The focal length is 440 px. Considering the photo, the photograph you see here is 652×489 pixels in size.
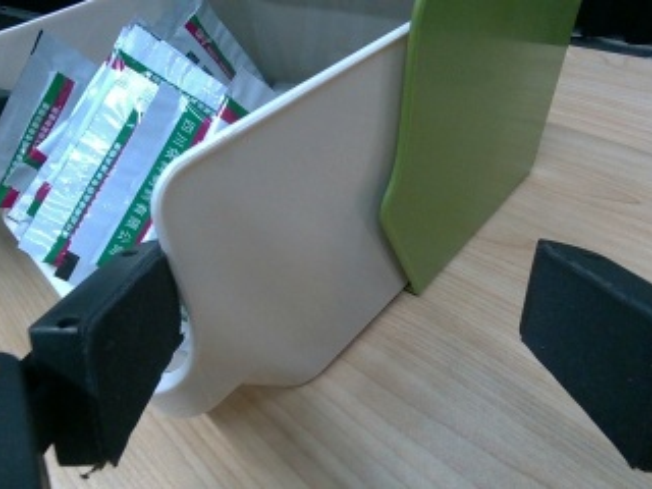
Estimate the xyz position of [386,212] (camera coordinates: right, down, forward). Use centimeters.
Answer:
(1.8, -0.9, 13.1)

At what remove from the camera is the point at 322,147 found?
104 millimetres

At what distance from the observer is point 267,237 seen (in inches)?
4.06

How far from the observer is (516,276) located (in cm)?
20.1

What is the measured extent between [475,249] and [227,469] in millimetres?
144

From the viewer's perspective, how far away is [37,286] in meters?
0.218

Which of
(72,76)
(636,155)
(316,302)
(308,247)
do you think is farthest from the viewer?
(636,155)

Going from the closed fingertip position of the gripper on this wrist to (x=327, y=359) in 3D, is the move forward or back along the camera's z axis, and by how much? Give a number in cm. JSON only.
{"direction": "forward", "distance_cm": 5.7}

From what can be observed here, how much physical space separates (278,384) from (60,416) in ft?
0.331

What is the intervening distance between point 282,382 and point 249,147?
0.098m

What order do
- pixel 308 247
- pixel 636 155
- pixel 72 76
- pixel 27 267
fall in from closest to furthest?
pixel 308 247, pixel 72 76, pixel 27 267, pixel 636 155

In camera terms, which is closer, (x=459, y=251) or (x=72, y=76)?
(x=72, y=76)

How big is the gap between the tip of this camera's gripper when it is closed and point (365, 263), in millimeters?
45

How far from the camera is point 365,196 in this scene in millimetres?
132

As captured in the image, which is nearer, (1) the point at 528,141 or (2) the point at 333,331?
(2) the point at 333,331

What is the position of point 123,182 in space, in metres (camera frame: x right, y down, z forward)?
(-0.072, -0.022, 0.154)

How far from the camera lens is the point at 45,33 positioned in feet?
0.510

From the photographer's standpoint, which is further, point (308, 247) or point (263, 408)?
point (263, 408)

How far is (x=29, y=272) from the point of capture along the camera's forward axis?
0.740 feet

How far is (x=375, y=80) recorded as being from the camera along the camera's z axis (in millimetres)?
106

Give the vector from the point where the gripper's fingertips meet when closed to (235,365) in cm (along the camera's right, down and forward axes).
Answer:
(-2.9, 2.7, 0.9)

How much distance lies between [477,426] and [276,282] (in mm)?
91

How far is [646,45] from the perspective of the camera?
5.631 feet

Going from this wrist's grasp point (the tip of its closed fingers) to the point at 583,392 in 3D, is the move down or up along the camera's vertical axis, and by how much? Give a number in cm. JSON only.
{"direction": "down", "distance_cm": 1.8}

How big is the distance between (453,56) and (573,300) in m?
0.083

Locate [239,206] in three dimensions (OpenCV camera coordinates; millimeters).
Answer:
(-18, -8, 93)

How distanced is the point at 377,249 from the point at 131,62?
11.2cm
